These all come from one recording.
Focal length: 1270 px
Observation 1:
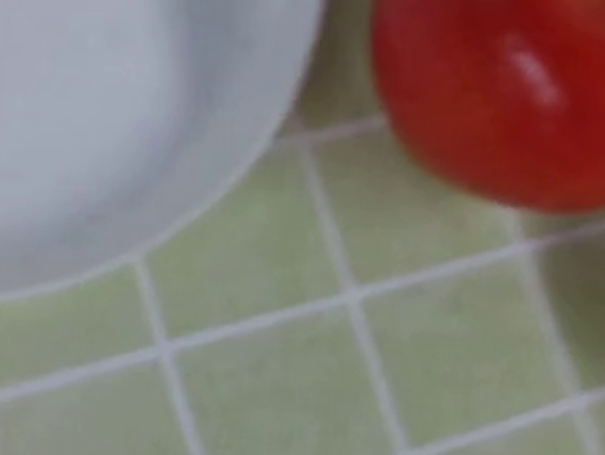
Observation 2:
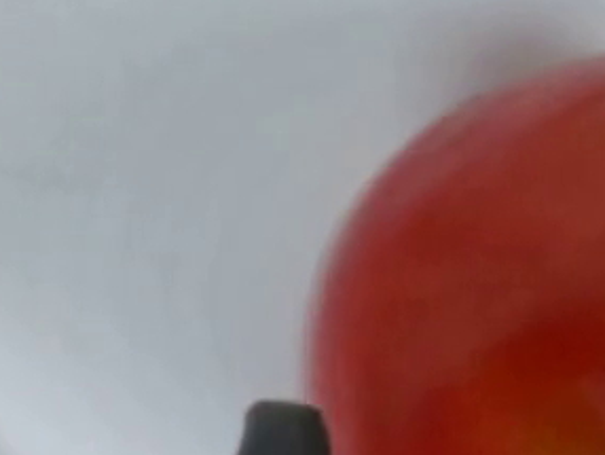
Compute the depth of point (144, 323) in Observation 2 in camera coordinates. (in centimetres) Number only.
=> 20.1
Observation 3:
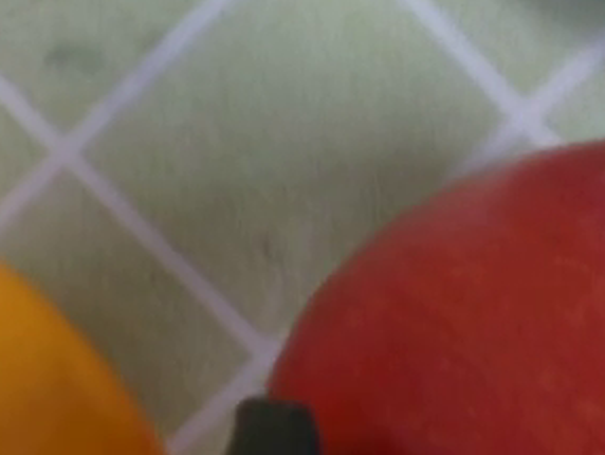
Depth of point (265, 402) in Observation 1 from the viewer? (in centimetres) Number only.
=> 29.1
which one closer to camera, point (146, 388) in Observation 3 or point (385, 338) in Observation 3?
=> point (385, 338) in Observation 3
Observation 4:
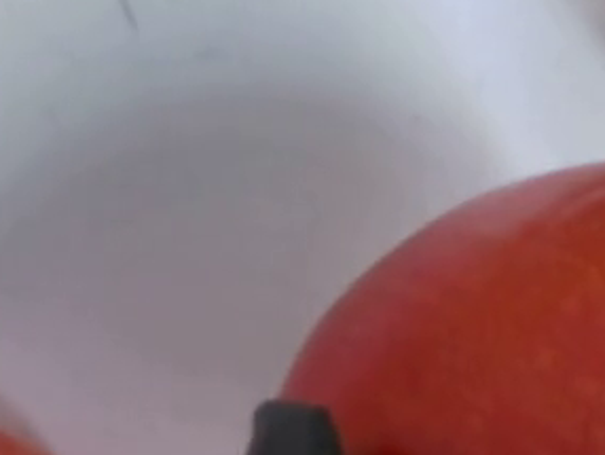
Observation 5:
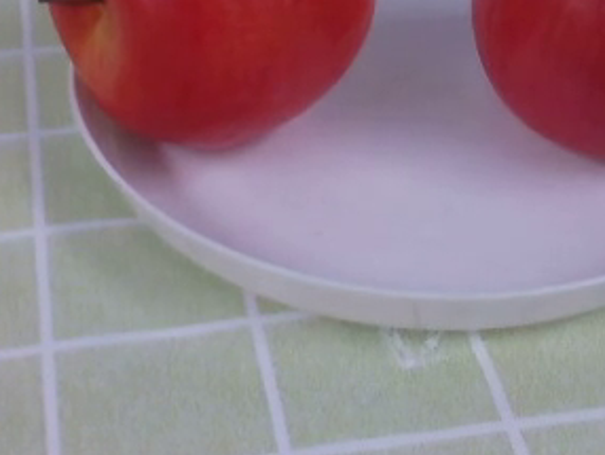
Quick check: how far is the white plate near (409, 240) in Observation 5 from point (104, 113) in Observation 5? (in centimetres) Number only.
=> 8.3
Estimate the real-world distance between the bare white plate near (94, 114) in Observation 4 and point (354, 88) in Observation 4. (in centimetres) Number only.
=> 4.2
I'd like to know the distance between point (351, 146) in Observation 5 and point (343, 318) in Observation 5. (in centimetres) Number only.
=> 6.6
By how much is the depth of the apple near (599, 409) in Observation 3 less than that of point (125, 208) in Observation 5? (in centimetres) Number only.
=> 22.2
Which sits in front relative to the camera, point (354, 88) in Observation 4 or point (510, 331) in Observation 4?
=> point (510, 331) in Observation 4
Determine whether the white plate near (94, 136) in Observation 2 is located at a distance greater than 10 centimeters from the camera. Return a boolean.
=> True
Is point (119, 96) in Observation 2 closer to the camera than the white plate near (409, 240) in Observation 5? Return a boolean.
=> True
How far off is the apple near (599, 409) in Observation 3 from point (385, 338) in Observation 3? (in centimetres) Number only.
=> 1.9
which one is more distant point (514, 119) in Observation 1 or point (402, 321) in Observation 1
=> point (402, 321) in Observation 1
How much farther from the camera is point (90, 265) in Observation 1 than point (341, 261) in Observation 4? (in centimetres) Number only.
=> 6.5
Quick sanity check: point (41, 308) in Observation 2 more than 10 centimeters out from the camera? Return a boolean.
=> True
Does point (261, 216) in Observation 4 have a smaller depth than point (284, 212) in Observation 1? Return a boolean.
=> True
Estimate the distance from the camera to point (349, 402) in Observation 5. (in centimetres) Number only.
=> 27.7
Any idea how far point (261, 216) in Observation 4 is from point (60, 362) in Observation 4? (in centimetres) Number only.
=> 4.5
